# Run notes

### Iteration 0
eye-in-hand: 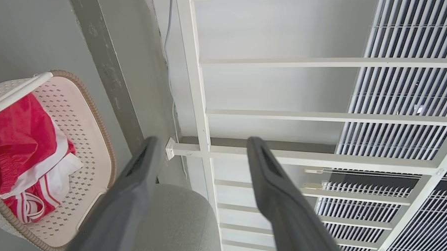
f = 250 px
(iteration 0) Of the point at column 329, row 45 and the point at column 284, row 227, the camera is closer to the point at column 284, row 227.

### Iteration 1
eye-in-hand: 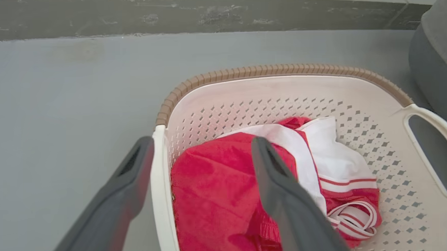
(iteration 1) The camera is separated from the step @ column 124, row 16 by 40.4 centimetres.

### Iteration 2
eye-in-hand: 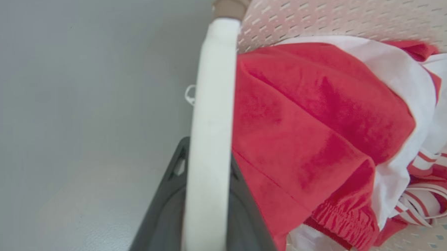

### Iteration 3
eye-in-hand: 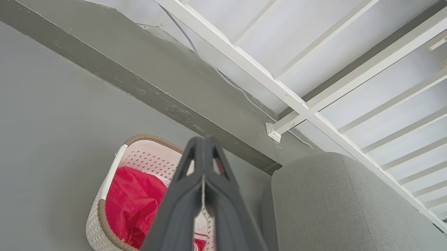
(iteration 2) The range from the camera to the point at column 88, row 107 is 21.5 centimetres.
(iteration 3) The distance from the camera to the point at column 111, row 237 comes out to 33.8 centimetres.
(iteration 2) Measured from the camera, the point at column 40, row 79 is 20.4 centimetres away.
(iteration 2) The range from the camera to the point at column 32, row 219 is 21.0 centimetres.
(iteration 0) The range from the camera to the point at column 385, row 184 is 103.2 centimetres.
